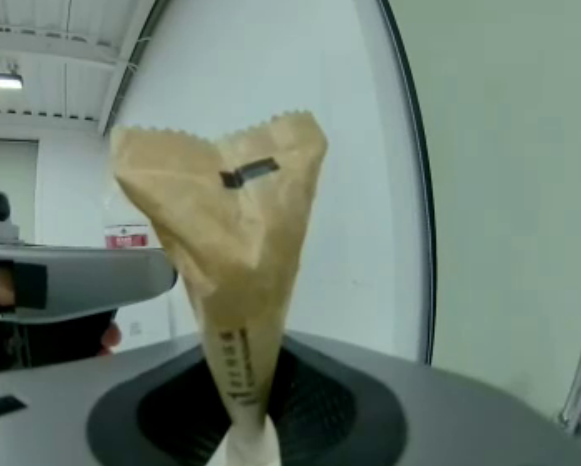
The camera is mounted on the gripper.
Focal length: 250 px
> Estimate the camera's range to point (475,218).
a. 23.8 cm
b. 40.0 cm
b
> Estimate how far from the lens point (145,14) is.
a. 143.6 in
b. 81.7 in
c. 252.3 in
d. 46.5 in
d
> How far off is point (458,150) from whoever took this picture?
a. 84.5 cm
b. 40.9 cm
b
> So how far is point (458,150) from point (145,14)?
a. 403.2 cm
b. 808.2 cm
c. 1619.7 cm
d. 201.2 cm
d
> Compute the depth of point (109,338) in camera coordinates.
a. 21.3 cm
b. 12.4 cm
b
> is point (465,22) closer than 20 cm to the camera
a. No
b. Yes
a
